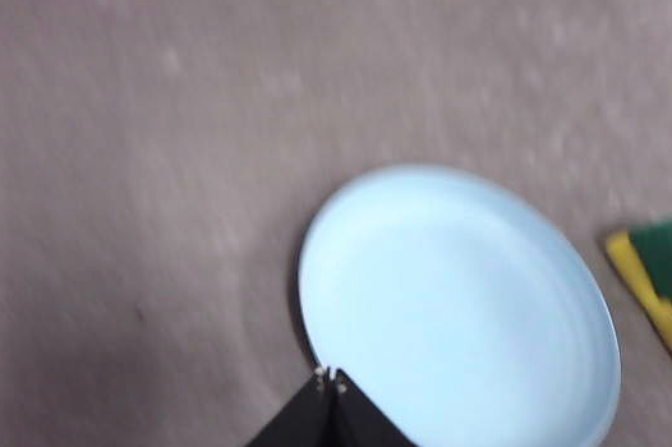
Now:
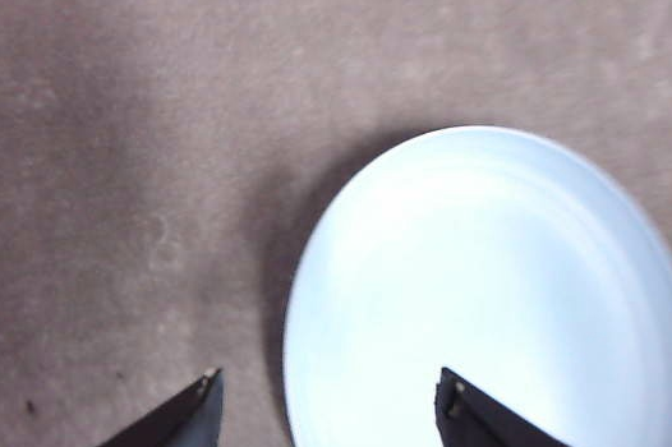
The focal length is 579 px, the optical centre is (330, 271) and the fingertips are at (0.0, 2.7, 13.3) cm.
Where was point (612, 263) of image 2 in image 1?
[539, 263]
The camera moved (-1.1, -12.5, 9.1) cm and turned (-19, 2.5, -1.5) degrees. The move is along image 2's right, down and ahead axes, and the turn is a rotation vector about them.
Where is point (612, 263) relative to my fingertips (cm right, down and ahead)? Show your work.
In image 1: (539, 263)
Lens distortion: small
With the camera's turn undone = (539, 263) rotated by (19, -2.5, 1.5) degrees = (525, 70)
Disparity in y = 70 - 263 = -193 px
Pixels from centre = 70 - 271 = -201 px
Depth = (focal length * move down - pixels from centre * move ahead) / disparity = (579 * (-12.5) - (-201) * 9.1) / (-193) = (-7237.5 - (-1829.1)) / (-193) = -5408.4 / (-193) = 28.0 cm
Right of the camera = (x - centre x) * depth / focal length = (612 - 330) * 28.0 / 579 = 13.6 cm
Down from the camera = (y - centre y) * depth / focal length = (263 - 271) * 28.0 / 579 = -0.4 cm
From the fingertips = (right, down, depth) - fingertips = (13.6, -0.4, 28.0) - (0.0, 2.7, 13.3) = (13.6, -3.1, 14.7) cm
Between the fingers? no
